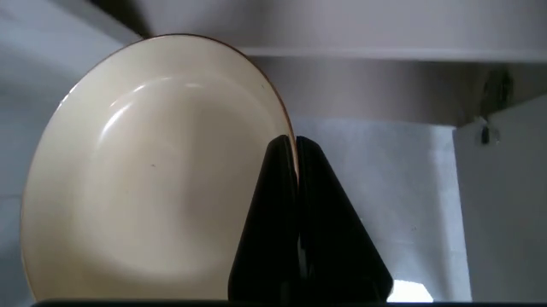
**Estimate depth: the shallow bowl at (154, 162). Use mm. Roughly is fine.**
roughly 165 mm

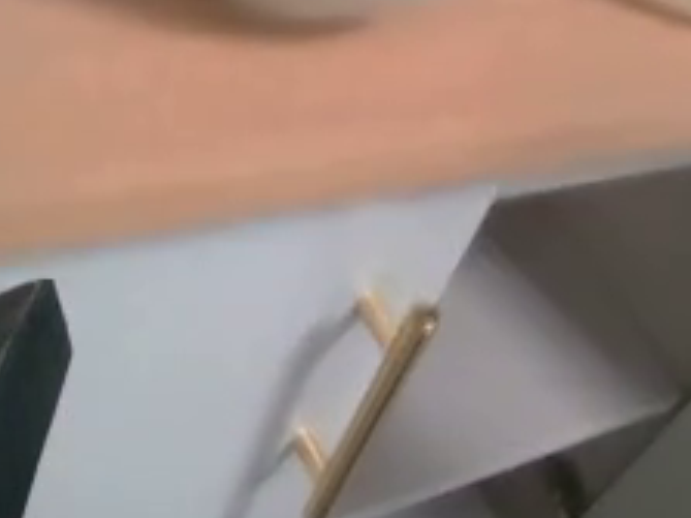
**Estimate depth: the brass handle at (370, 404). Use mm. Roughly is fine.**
roughly 383 mm

